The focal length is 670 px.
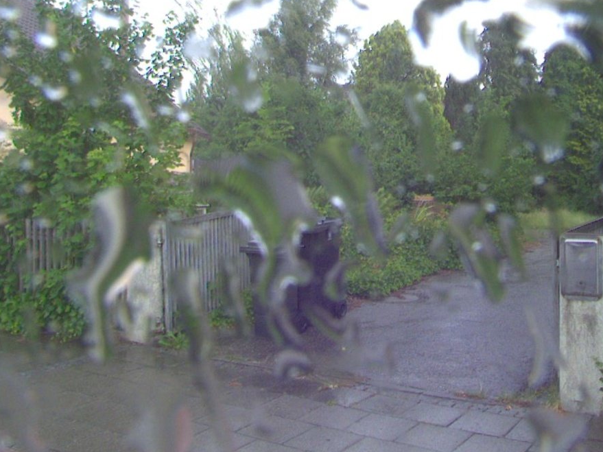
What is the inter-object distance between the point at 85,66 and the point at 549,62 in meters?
35.8

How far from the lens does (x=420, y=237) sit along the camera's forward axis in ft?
34.8

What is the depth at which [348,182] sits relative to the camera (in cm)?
1594

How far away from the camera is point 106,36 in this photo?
811 cm

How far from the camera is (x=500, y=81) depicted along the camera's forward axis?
38.7 m

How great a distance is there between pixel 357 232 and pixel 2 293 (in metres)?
4.90

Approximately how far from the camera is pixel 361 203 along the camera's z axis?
40.4ft

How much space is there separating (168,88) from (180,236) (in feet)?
6.92

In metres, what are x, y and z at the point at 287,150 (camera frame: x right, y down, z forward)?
(-0.25, -1.42, 13.12)

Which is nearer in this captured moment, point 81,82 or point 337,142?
point 81,82

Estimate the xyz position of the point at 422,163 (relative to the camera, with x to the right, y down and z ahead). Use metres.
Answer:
(3.75, -1.84, 20.36)

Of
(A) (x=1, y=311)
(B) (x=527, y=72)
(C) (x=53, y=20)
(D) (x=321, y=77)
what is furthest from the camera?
(D) (x=321, y=77)

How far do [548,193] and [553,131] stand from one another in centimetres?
355

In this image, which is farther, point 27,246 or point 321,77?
point 321,77

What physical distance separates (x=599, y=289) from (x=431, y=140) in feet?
56.9

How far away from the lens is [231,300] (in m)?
7.41

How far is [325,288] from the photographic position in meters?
7.03

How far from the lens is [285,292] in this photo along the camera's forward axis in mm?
6470

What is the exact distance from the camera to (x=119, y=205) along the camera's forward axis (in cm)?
676

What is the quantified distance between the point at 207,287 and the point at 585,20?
4.29 meters

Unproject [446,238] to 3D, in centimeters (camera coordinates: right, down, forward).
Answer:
(239, 19, 1087)

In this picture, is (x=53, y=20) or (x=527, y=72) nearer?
(x=53, y=20)

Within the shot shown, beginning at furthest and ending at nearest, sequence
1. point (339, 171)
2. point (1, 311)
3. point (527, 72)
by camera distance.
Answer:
point (527, 72)
point (339, 171)
point (1, 311)
